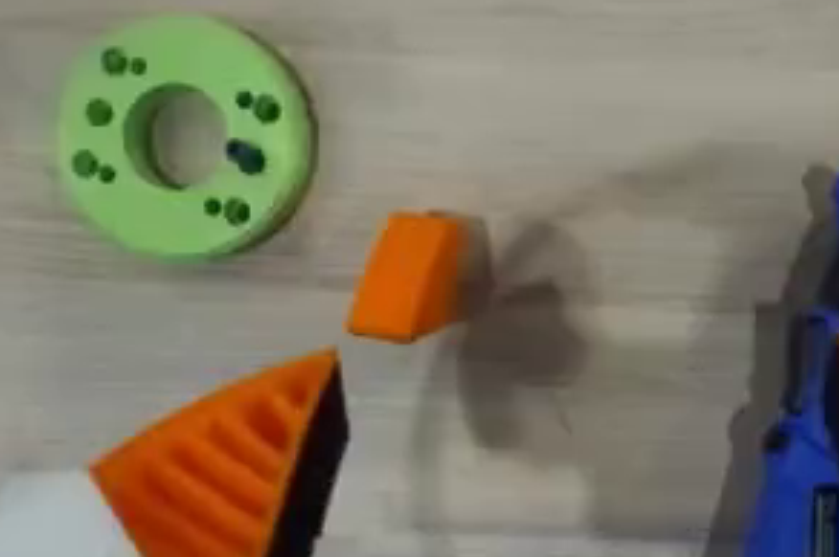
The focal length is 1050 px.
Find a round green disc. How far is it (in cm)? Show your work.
Position in the image: (168, 55)
Edge pixels: (58, 136), (311, 136)
Apparent size = 311 − 58 = 253 px
Physical size ≈ 9.0 cm
Depth = focal length × physical size ÷ apparent size = 1050 × 9.0 ÷ 253 = 37.4 cm
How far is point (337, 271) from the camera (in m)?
0.40
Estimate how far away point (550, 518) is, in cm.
40.2
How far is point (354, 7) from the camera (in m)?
0.39
